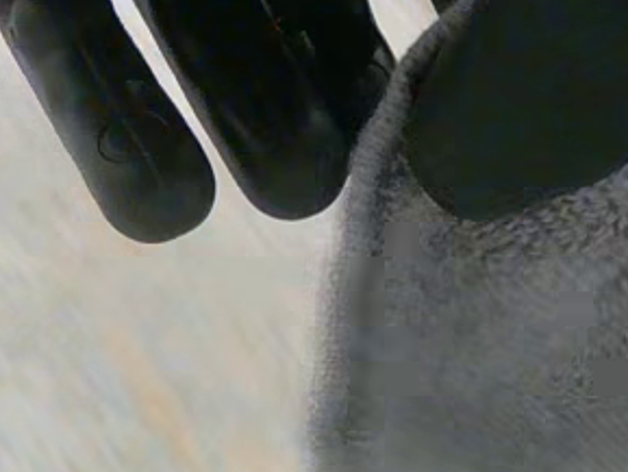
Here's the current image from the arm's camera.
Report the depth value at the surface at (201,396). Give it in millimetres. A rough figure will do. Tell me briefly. About 583 mm.
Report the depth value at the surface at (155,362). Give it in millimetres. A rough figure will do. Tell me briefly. Roughly 596 mm from the viewpoint.
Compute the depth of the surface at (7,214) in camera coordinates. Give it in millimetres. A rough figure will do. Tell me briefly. Somewhere near 632 mm.
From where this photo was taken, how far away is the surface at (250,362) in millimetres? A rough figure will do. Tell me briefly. 581 mm, roughly.
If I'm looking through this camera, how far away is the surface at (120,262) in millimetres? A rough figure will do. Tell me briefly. About 609 mm from the camera.
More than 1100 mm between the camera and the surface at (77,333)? no
